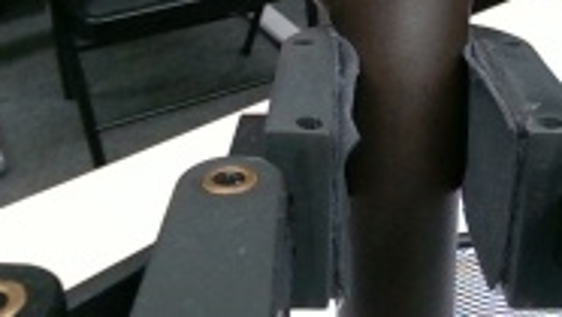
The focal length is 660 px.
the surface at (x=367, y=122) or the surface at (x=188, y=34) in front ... The surface at (x=367, y=122)
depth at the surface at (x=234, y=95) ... 59.1 inches
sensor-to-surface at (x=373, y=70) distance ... 3.9 inches
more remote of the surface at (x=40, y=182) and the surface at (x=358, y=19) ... The surface at (x=40, y=182)
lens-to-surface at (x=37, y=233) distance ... 14.9 inches
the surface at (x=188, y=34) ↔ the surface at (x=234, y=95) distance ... 11.3 inches
